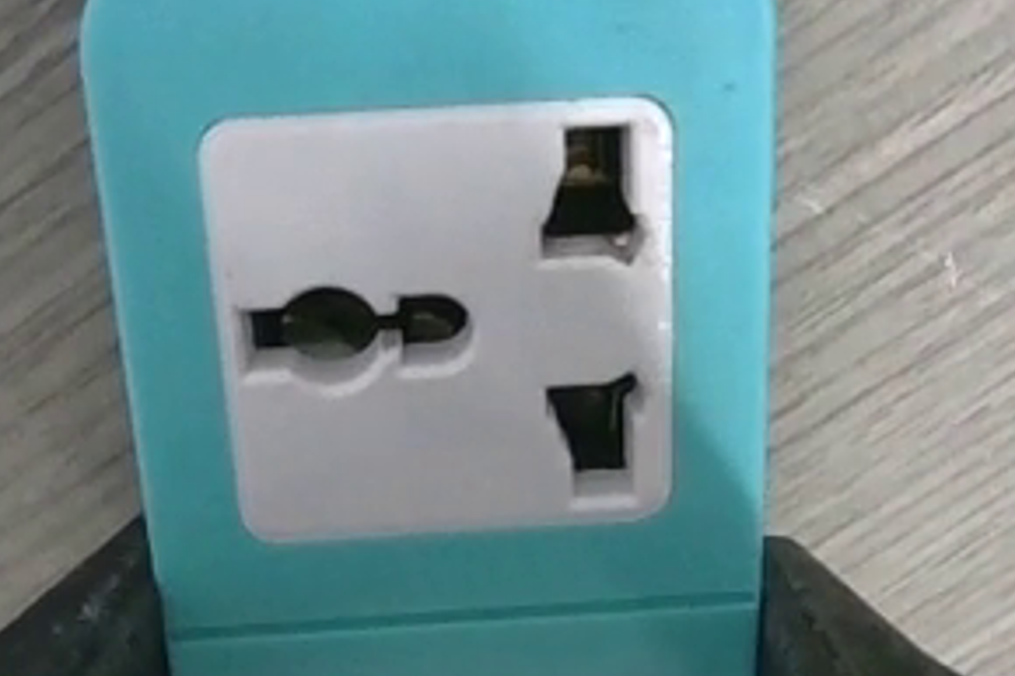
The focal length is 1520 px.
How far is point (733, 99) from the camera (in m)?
0.106
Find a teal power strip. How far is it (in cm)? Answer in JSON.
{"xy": [432, 75], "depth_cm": 10.4}
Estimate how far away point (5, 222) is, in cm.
13.8
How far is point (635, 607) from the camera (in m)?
0.121
